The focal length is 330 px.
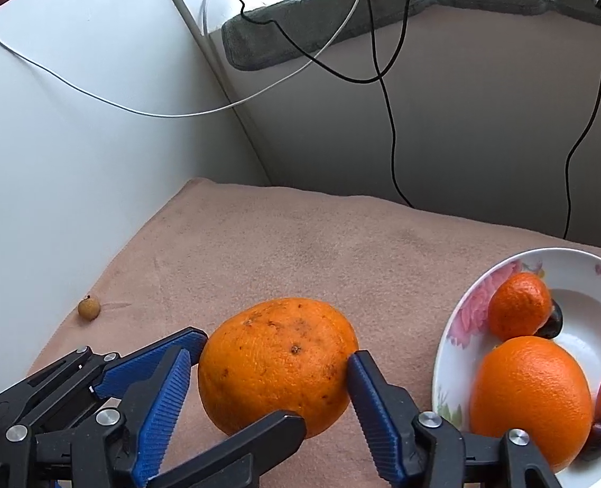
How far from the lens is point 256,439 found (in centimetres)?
7.8

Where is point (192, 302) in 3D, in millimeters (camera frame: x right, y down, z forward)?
(-104, 56, 298)

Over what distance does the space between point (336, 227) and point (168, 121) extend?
30.2 centimetres

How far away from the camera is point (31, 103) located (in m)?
0.252

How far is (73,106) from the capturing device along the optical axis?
300 mm

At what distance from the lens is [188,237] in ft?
1.236

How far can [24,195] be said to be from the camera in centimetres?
27.0

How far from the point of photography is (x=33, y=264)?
291 mm

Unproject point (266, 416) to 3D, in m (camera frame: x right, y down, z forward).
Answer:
(-0.009, 0.051, 0.086)

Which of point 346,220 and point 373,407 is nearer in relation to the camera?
point 373,407

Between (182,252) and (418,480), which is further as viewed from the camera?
(182,252)

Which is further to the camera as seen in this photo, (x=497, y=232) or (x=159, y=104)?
(x=159, y=104)

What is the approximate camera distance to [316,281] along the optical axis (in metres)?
0.266

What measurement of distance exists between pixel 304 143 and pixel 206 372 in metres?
0.431

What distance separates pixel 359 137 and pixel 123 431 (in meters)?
0.430

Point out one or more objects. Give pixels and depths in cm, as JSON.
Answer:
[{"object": "big orange", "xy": [278, 359], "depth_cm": 11.3}]

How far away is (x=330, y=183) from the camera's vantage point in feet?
1.726

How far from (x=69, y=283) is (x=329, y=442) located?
361 mm
